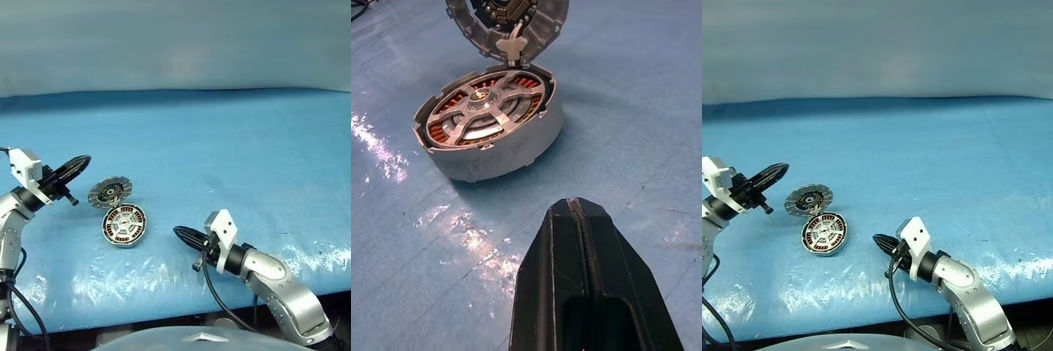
farther from viewpoint the rotor at column 483, row 117 vs the spot at column 612, row 205 = the rotor at column 483, row 117
nearer of the spot at column 618, row 272 and the spot at column 472, row 112 = the spot at column 618, row 272
range to the spot at column 463, row 153 = 16.0 cm
the spot at column 527, row 132 camera range = 16.0 cm
distance camera to the spot at column 378, row 253 = 16.8 cm
camera depth of the spot at column 453, row 226 = 16.4 cm
